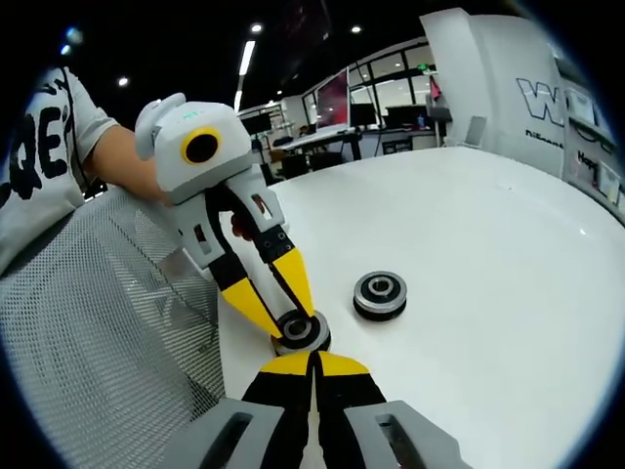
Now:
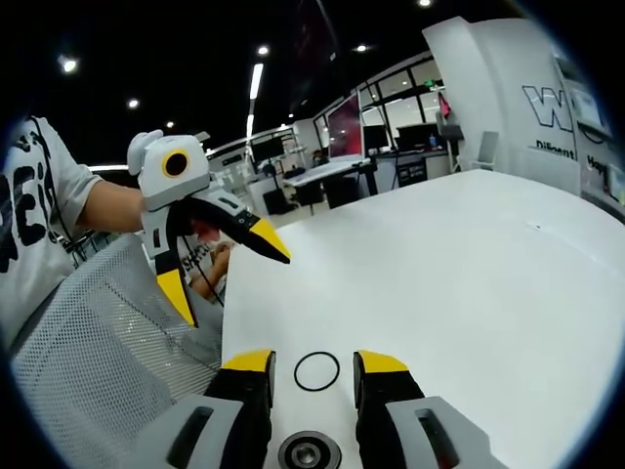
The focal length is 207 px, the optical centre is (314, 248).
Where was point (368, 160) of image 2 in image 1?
[353, 129]
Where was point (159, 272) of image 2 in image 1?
moved
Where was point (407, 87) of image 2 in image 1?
[400, 69]
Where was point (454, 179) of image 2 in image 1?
[440, 152]
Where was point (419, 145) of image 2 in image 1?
[407, 124]
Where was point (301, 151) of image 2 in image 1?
[288, 127]
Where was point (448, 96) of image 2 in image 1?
[440, 81]
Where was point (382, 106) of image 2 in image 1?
[372, 87]
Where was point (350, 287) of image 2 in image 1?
[335, 220]
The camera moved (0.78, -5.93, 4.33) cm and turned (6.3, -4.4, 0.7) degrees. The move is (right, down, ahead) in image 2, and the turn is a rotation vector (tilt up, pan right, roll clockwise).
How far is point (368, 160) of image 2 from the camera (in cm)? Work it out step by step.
Same point in image 1: (353, 129)
Lens distortion: too large to triangulate
Estimated depth ≈ 58.7 cm
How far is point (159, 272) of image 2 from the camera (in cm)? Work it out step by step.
Same point in image 1: it moved, so can't triangulate
Estimated depth ≈ 13.0 cm
